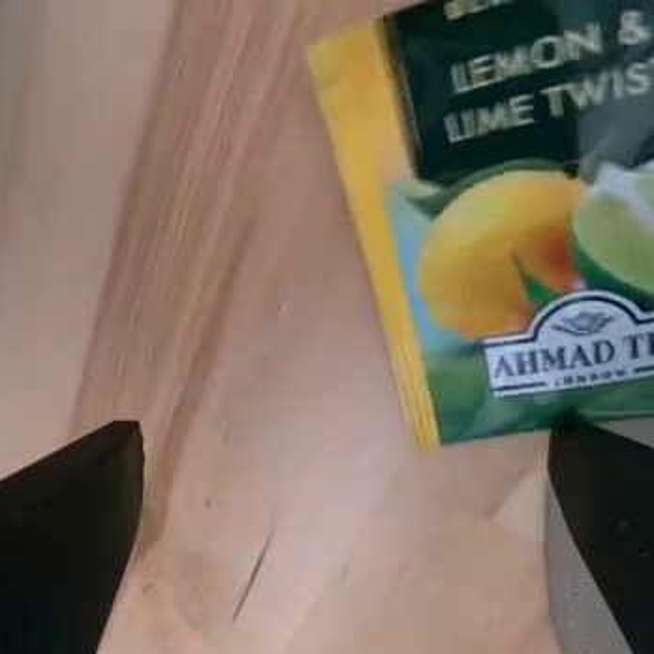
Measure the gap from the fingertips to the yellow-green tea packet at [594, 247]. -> 5.2cm
